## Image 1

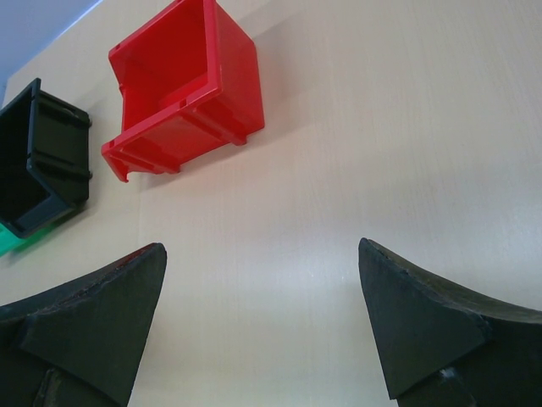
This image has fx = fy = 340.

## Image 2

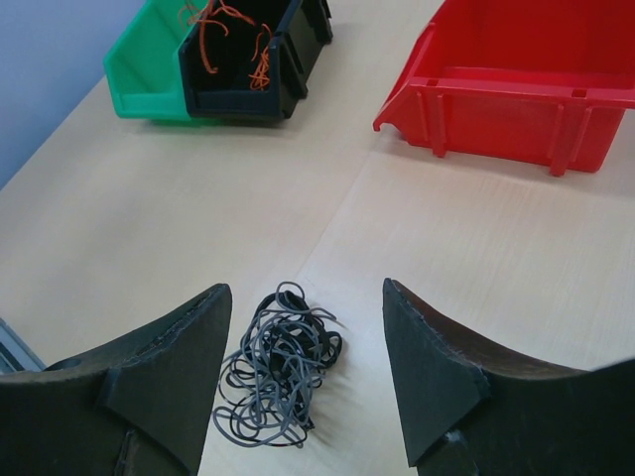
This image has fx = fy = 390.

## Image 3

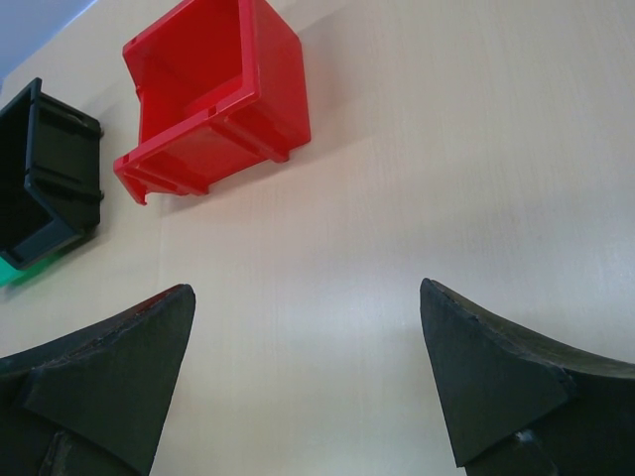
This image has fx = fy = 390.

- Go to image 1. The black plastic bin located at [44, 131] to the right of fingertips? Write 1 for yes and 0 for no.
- 0
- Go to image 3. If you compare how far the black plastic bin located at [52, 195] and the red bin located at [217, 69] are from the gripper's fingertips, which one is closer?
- The red bin
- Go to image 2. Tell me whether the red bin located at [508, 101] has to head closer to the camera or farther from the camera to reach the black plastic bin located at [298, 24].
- Farther
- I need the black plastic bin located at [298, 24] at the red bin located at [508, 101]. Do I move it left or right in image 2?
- Right
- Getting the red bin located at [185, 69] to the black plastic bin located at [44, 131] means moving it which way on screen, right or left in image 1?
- Left
